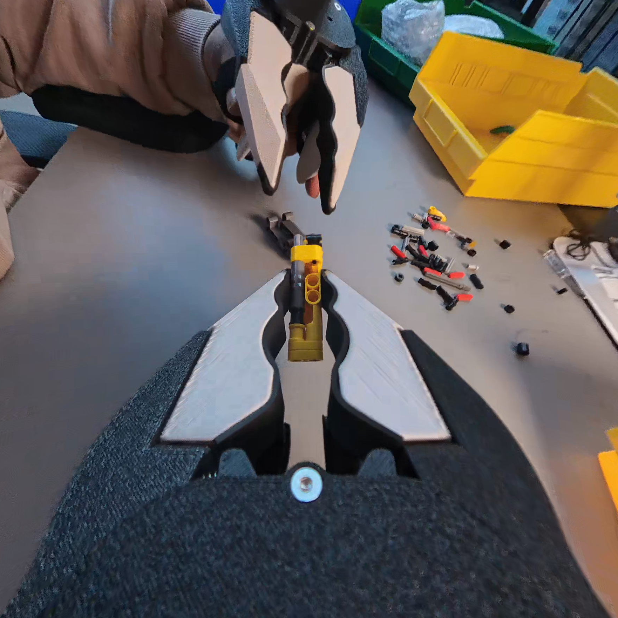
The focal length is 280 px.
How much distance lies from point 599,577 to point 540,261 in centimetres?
26.6

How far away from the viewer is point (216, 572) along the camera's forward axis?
0.140 feet

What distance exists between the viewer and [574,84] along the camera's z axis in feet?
1.43

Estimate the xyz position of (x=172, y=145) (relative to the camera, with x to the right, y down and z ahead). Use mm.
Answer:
(-135, -161, 274)

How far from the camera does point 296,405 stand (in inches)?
6.91

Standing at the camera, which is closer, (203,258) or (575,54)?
(203,258)

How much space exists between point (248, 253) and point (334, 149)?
10.6cm

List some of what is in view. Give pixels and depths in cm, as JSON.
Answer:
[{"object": "grey table", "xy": [137, 256], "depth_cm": 20.7}, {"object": "green bin", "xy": [410, 27], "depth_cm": 40.1}]

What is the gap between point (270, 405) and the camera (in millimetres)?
71

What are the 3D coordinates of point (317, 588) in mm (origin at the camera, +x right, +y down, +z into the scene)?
(1, 40, 41)

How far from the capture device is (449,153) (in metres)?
0.34

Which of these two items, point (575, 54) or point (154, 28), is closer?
point (154, 28)

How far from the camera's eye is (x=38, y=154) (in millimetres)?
315

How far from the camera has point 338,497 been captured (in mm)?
51

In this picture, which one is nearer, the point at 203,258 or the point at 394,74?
the point at 203,258

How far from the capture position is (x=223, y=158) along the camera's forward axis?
0.29m

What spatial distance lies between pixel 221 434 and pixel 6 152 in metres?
0.33
